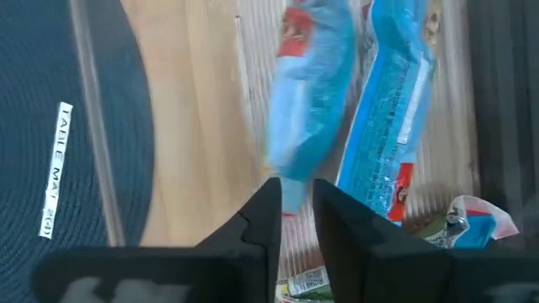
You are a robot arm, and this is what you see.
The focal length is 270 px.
Exchanging the blue bar @ column 307, row 101 with the crumpled wrapper @ column 472, row 222, does the crumpled wrapper @ column 472, row 222 travel toward the image's right or left side? Left
Shifting the crumpled wrapper @ column 472, row 222 which way, left or right in the camera view, would widen the horizontal gap between it and the blue bar @ column 307, row 101? Right
